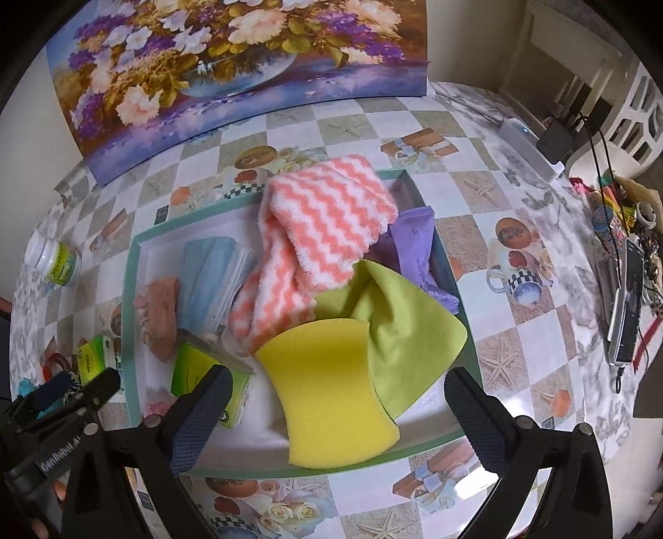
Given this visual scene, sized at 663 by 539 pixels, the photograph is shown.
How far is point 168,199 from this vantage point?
0.26m

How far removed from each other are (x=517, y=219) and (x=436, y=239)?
14.0 centimetres

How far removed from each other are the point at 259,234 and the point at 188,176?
157 millimetres

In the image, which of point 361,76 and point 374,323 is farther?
point 361,76

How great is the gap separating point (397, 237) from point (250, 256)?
0.12 metres

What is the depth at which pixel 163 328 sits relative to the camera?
0.503 feet

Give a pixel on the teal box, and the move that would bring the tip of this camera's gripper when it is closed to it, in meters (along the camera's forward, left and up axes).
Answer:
[131,290], offset (0.069, 0.209, 0.038)

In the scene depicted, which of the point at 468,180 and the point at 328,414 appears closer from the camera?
the point at 328,414

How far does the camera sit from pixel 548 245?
0.22m

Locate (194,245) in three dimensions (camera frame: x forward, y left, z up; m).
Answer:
(0.204, 0.129, 0.042)

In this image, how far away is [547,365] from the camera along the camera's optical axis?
0.599ft

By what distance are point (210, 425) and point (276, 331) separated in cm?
10.0

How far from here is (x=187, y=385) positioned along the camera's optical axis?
16.4 centimetres

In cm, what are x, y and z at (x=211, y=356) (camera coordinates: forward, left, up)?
(17.4, 9.5, -4.9)

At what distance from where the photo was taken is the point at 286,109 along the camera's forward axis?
0.976ft

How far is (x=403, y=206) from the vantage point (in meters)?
0.23

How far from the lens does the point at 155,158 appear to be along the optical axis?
290mm

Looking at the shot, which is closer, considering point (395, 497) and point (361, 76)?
point (395, 497)
